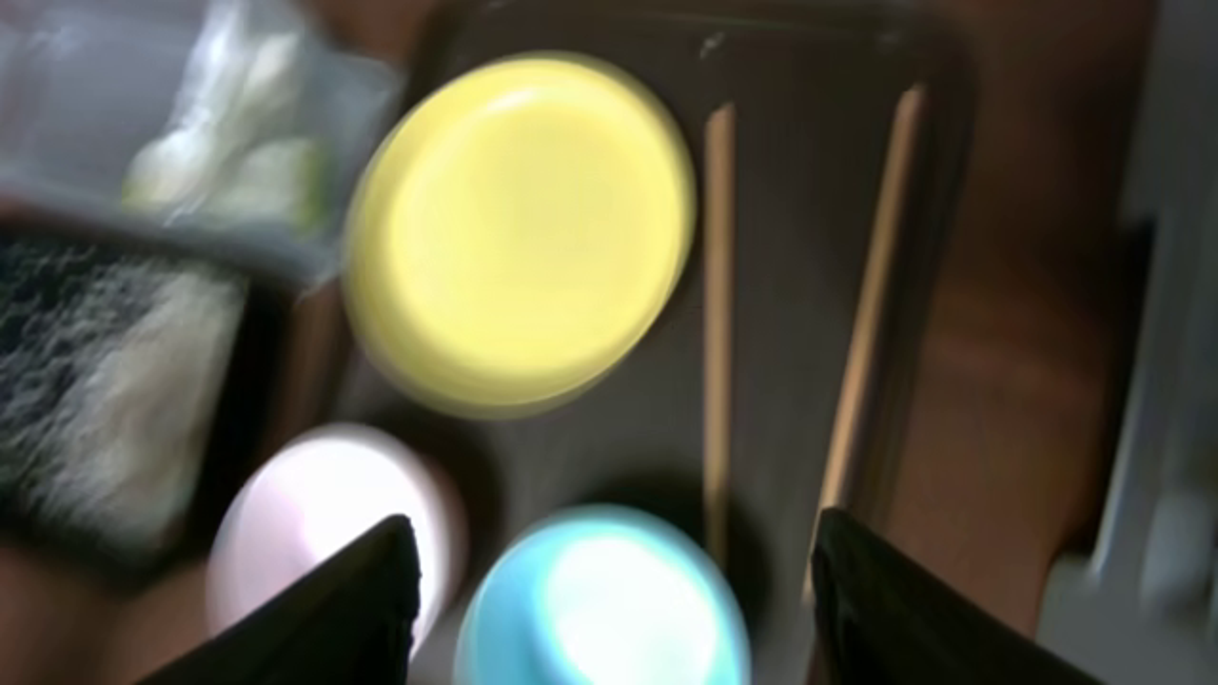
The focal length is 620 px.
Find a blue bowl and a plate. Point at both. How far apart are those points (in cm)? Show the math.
Blue bowl: at (600, 609), depth: about 29.3 cm
Plate: at (518, 229), depth: about 33.6 cm
Offset in the image plane: about 19.4 cm
Depth offset = 33.6 - 29.3 = 4.3 cm
Straight-line distance = sqrt(offset in the image plane^2 + depth offset^2) = sqrt(19.4^2 + 4.3^2) = 19.9 cm
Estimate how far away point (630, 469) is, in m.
0.31
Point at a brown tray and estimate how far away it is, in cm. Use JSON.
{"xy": [788, 286], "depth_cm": 29.9}
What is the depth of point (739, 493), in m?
0.29
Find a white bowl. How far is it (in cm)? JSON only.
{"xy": [335, 524], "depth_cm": 32.8}
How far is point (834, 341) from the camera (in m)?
0.29
